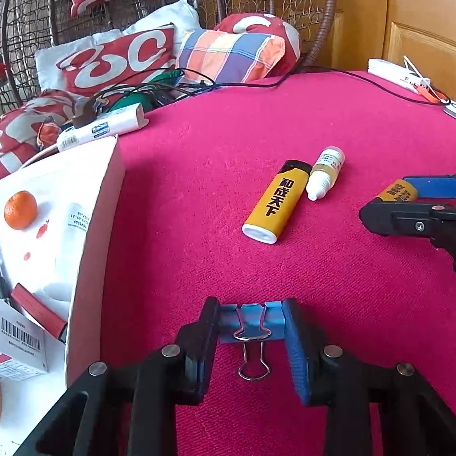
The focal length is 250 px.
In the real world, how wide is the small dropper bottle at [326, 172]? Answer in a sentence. The small dropper bottle at [326, 172] is approximately 0.8in in width.
